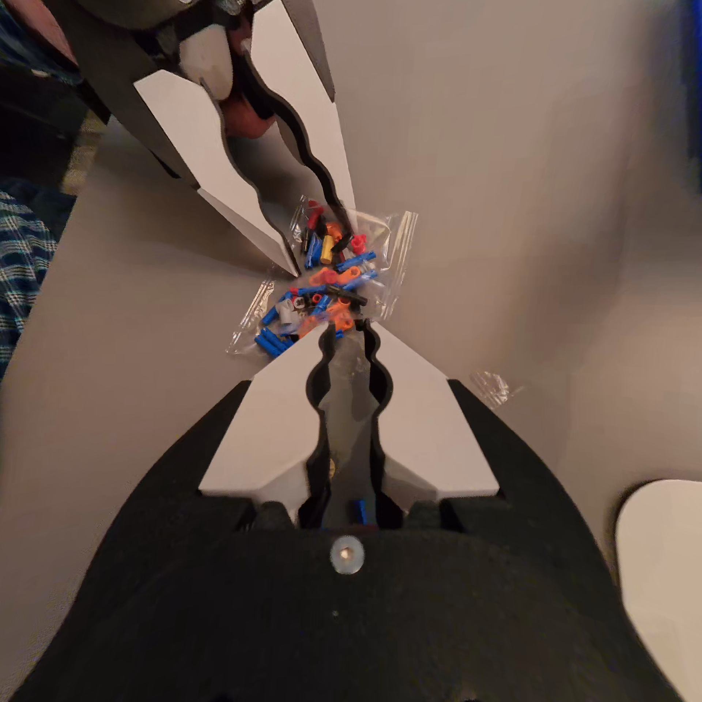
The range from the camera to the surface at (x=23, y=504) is 16 cm.
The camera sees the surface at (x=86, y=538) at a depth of 16 cm.
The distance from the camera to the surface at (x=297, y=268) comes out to 18 cm.
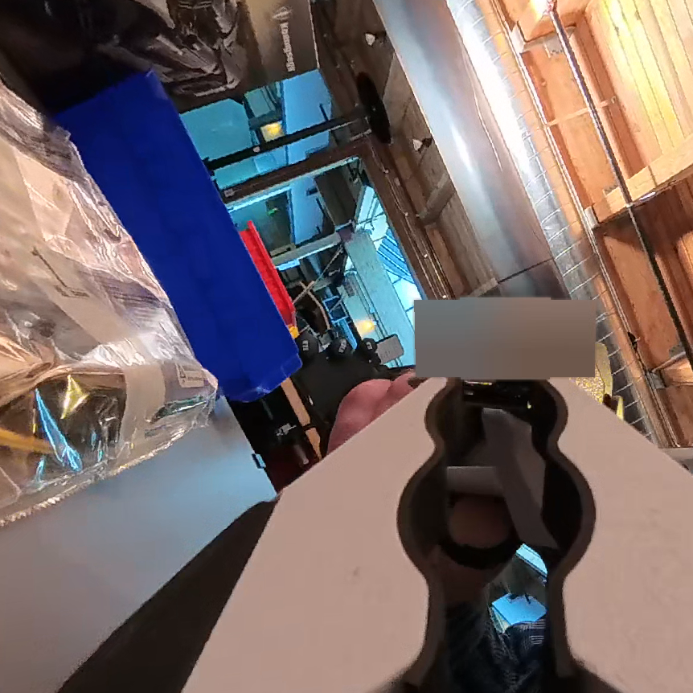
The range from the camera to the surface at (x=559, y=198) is 413 cm.
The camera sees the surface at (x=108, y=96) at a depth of 67 cm.
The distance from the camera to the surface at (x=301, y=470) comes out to 215 cm.
